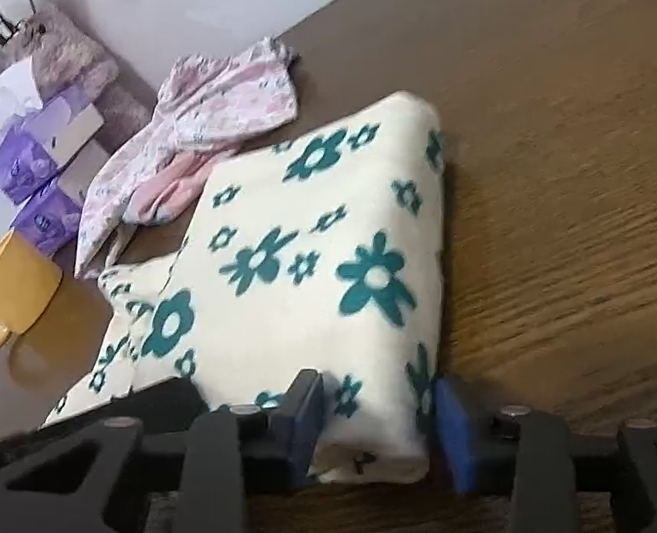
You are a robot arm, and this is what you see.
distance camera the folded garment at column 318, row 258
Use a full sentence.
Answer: Relative to the camera, the folded garment at column 318, row 258 sits at a depth of 7.9 in.
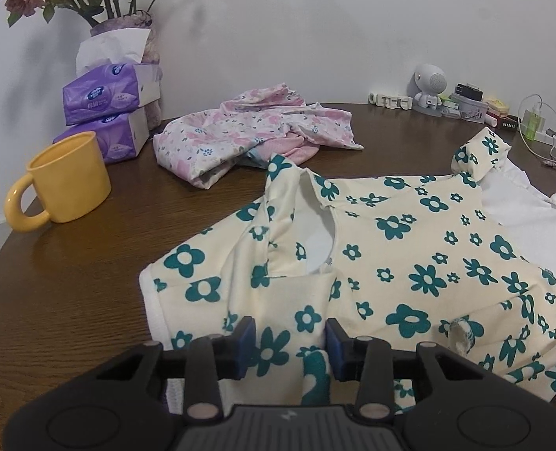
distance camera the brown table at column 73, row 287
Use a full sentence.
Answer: Relative to the camera, the brown table at column 73, row 287 sits at a depth of 7.9 in.
